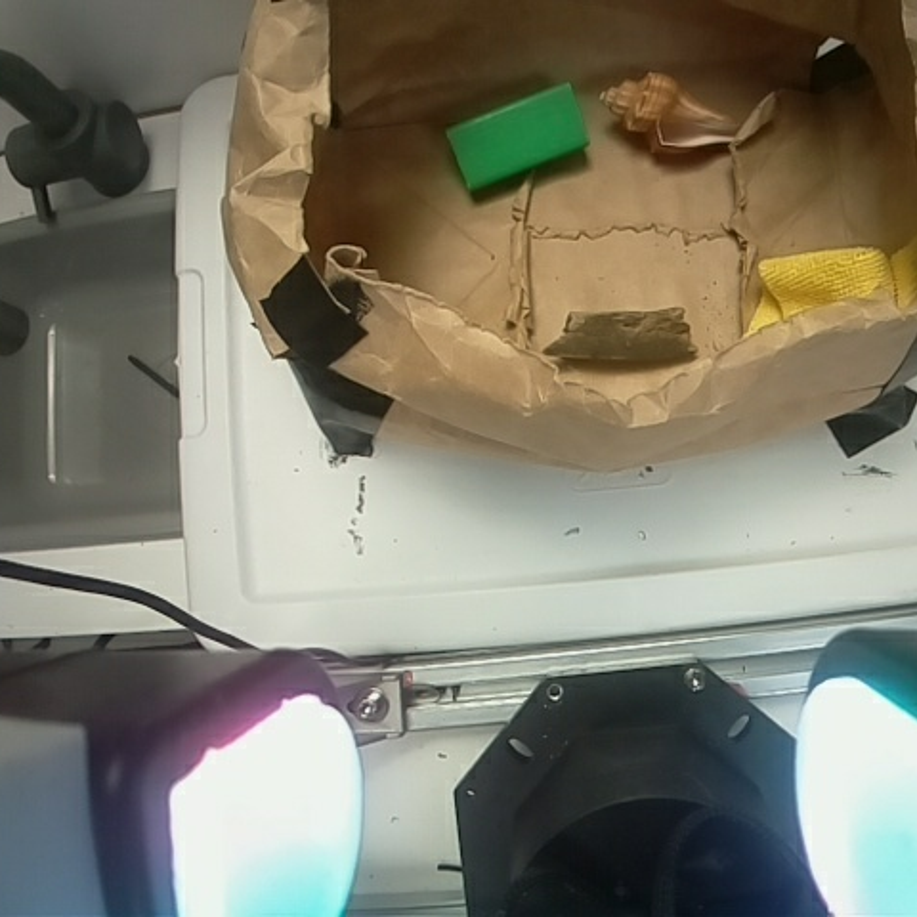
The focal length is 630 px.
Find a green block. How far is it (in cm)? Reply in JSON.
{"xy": [537, 128], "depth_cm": 28.6}
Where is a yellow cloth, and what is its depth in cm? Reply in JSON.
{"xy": [805, 281], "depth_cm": 26.0}
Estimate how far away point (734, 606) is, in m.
0.287
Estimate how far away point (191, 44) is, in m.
0.297
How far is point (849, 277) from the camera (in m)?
0.251
